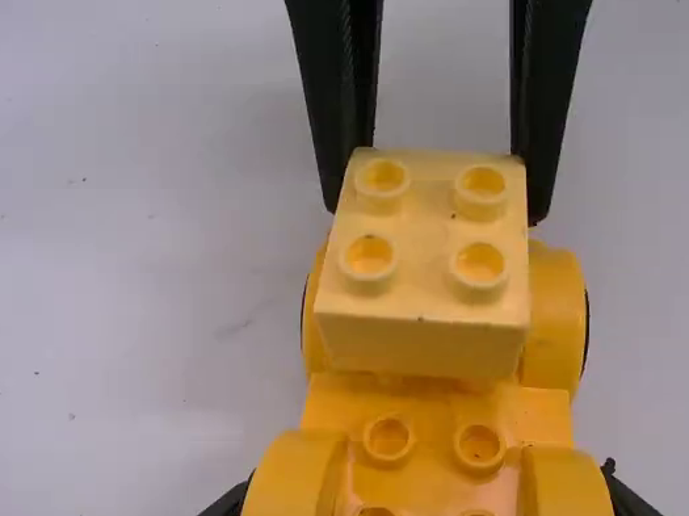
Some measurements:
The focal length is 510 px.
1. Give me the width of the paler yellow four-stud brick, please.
0.032m
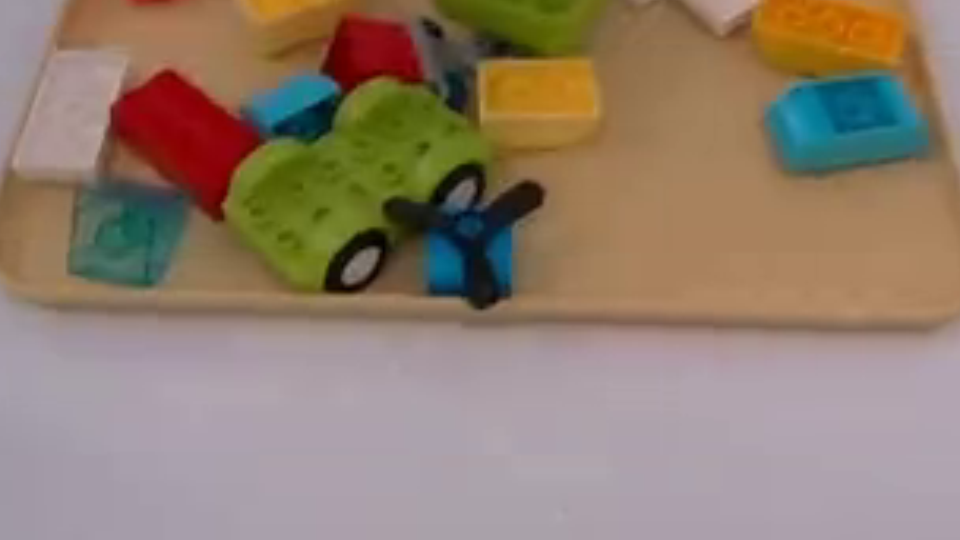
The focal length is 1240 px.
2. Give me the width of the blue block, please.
0.040m
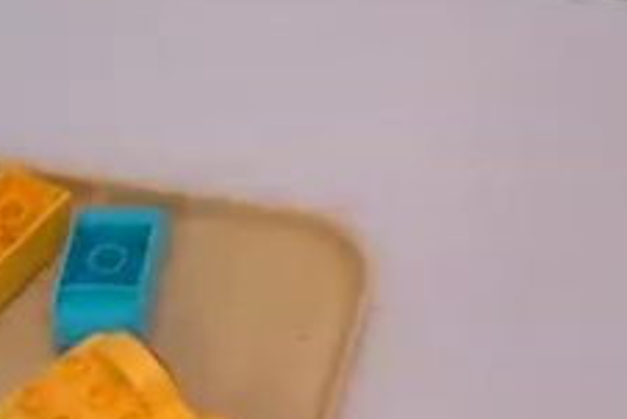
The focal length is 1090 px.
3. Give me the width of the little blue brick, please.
0.038m
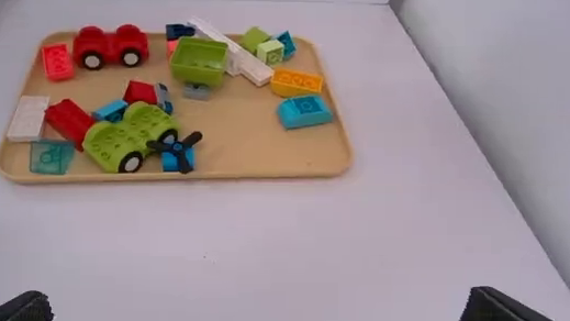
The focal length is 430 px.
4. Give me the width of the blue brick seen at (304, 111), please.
0.041m
